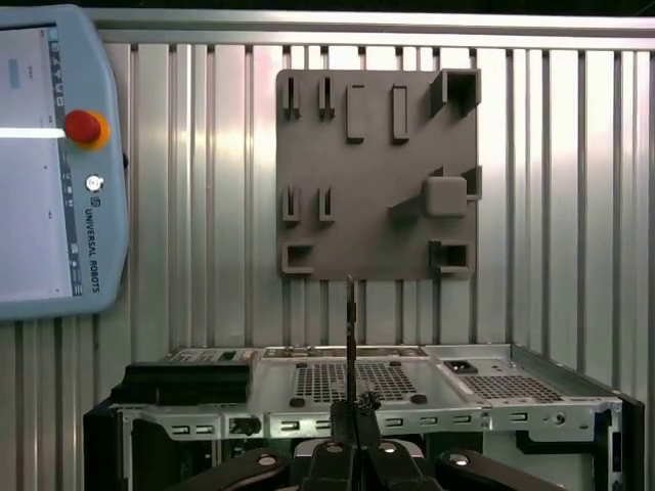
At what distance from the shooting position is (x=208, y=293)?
0.421 m

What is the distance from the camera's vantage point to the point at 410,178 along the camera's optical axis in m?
0.420

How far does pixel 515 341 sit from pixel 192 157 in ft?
1.286

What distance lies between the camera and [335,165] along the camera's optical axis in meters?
0.418

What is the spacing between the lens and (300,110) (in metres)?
0.416

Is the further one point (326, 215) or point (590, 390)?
point (326, 215)

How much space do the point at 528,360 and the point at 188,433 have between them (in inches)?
12.23

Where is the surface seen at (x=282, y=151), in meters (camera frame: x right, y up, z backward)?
(-0.044, 0.102, -0.417)

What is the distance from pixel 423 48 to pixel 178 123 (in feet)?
0.882

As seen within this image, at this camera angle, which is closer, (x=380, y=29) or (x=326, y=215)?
(x=326, y=215)

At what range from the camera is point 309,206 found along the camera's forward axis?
41.7 cm

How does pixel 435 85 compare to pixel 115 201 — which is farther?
pixel 435 85

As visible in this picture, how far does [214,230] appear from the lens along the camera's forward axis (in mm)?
421

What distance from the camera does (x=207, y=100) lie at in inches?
16.54

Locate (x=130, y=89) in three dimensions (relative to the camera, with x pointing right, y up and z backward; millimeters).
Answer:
(-203, 168, -417)

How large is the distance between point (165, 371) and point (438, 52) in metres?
0.405

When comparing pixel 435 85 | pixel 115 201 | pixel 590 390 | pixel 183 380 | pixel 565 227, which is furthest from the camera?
pixel 565 227

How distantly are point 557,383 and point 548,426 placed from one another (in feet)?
0.287

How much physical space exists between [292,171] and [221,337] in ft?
0.613

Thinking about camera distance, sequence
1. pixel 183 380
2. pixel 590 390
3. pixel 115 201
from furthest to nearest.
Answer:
pixel 115 201 → pixel 590 390 → pixel 183 380

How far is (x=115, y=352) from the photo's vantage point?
1.375 feet

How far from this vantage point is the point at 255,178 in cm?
42.1

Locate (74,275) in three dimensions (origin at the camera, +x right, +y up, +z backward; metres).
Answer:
(-0.242, -0.024, -0.386)
